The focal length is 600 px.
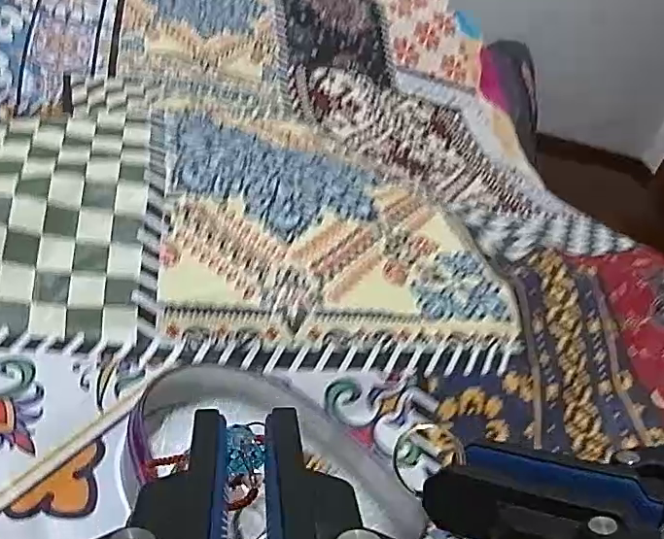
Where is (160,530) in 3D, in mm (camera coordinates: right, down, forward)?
(-26, 42, 86)

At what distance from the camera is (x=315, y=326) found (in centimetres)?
24.3

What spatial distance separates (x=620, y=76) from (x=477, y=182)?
1616 millimetres

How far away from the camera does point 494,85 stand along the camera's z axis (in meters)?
0.799

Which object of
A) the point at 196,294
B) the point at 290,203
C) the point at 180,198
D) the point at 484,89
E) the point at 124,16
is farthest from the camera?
the point at 484,89

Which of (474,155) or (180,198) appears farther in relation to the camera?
(474,155)

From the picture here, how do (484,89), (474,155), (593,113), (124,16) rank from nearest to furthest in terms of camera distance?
(124,16)
(474,155)
(484,89)
(593,113)

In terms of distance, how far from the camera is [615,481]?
0.131 meters

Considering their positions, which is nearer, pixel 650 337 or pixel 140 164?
pixel 140 164

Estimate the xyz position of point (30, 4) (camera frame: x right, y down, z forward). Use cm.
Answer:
(-27.3, -25.2, 46.6)

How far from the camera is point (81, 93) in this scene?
42.7 centimetres

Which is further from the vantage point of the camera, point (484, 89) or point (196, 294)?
point (484, 89)

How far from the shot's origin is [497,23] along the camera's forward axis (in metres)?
1.588

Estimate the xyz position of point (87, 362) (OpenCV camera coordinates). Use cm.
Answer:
(-8.9, 3.4, 20.4)

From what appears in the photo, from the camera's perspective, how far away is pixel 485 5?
5.037 ft

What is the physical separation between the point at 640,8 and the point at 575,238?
1634mm

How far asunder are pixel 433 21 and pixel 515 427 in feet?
2.025

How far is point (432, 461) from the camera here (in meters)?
0.239

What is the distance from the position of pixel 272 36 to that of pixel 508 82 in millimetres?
1093

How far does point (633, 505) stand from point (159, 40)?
53.4 cm

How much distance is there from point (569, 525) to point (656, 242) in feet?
6.744

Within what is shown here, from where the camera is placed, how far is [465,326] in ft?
0.878

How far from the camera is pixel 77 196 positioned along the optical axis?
23.4 cm
